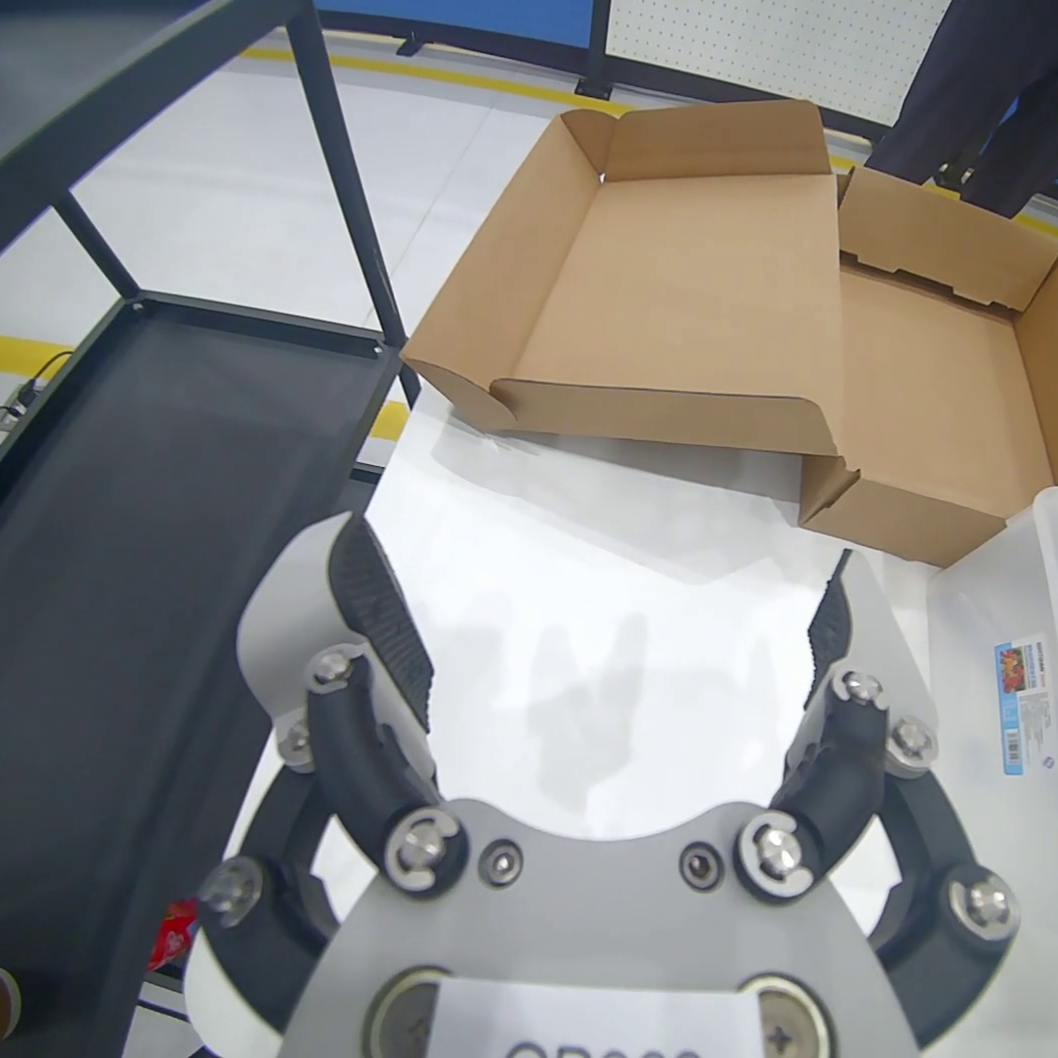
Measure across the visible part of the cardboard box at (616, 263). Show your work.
Actual span ≈ 24.5 cm
Opposite edges: (465, 253), (839, 279)
Span in pixels = sqrt((839 - 465)^2 + (279 - 253)^2) = 375 px
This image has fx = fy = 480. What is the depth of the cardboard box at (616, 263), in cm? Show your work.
Distance from the camera = focal length * actual span / span in pixels = 480 * 24.5 / 375 = 31.4 cm
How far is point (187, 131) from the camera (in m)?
1.415
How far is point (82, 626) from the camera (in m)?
0.404
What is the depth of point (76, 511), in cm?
44.2
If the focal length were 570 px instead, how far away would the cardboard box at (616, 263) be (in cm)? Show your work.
Distance from the camera = focal length * actual span / span in pixels = 570 * 24.5 / 375 = 37.2 cm
